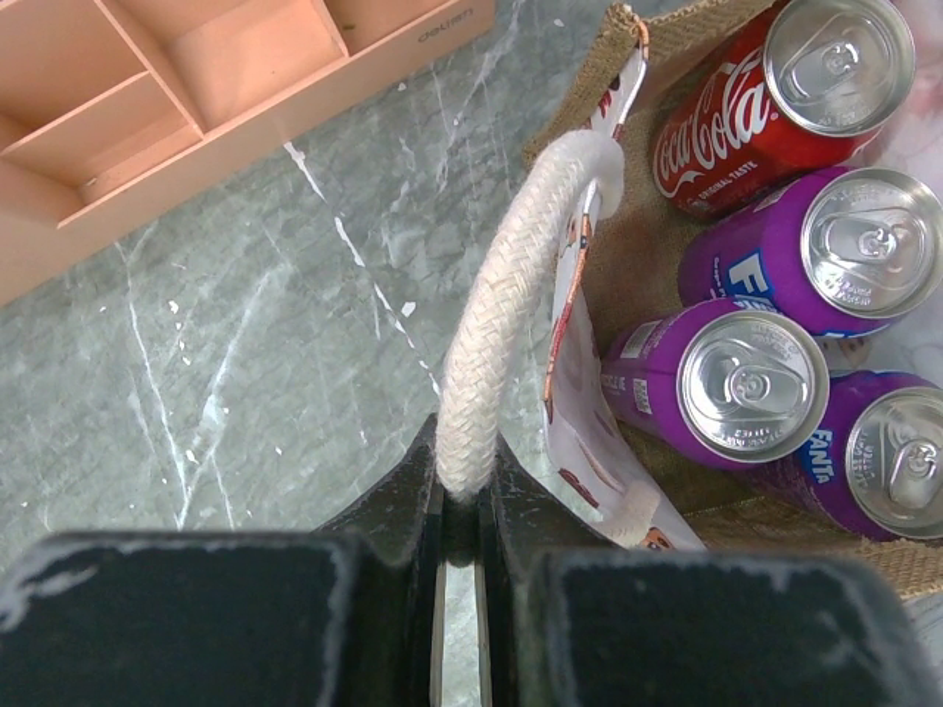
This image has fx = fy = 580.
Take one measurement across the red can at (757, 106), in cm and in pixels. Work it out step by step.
Real size: about 11.4 cm
Endpoints: (655, 153), (911, 37)
Size in pixels = sqrt((911 - 655)^2 + (153 - 37)^2) = 281 px
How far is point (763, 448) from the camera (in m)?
0.202
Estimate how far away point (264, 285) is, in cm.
31.5
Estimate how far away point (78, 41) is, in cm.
25.5
